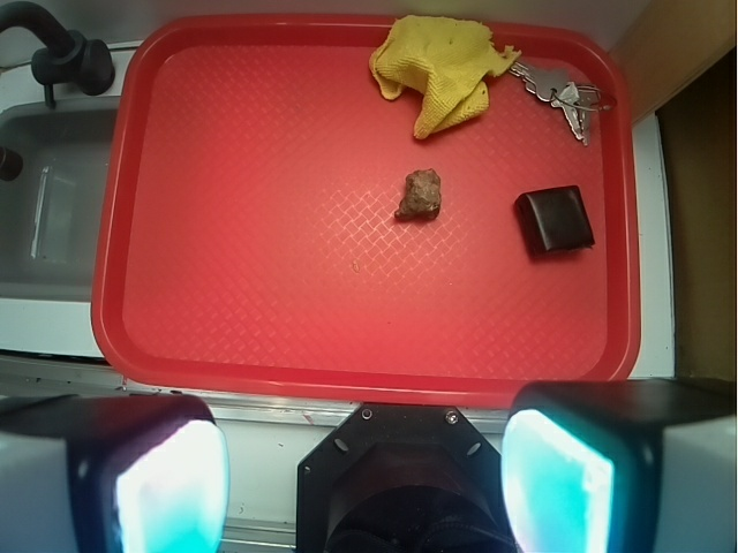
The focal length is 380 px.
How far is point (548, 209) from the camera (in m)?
0.282
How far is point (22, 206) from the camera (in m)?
0.321
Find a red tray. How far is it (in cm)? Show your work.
Pixel: (232, 346)
Edges: (106, 195), (635, 222)
Size in the image = √((635 − 106)² + (222 − 195)²) = 530 px
Real size ≈ 41.9 cm
Distance = focal length × real size / size in the image = 380 × 41.9 / 530 = 30.0 cm
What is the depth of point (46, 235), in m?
0.318
